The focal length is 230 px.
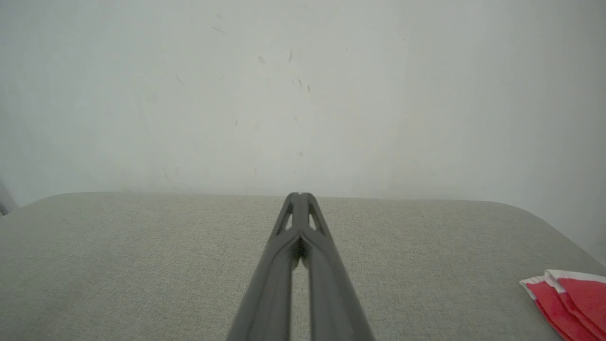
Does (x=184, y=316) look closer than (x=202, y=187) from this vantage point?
Yes

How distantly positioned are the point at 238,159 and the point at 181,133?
15.7cm

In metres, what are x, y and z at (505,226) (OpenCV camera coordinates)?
(0.315, 0.090, 0.349)

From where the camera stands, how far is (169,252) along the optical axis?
0.31 meters

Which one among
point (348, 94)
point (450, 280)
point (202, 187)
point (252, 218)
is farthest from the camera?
point (202, 187)

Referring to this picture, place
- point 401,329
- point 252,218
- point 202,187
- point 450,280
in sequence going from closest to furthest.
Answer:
point 401,329 < point 450,280 < point 252,218 < point 202,187

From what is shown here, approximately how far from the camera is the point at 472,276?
26.2 cm

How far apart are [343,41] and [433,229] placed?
365mm

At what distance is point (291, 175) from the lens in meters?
0.60

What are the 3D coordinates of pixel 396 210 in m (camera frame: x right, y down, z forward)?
(0.160, 0.071, 0.396)

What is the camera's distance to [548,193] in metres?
0.53

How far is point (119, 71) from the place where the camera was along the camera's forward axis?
0.52 meters

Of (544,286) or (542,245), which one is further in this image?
(542,245)

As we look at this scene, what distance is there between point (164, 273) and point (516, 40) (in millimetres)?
669

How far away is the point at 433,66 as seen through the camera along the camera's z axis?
17.35 inches

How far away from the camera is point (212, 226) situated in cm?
36.4

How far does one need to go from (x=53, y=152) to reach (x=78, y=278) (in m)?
0.66

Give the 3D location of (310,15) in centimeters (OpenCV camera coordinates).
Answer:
(1.6, -28.4, 42.8)

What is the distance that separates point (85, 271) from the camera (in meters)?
0.28

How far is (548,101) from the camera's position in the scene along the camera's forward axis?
44.0 centimetres

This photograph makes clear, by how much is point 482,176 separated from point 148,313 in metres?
0.66

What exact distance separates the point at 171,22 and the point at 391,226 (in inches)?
22.27

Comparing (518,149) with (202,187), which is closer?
(518,149)
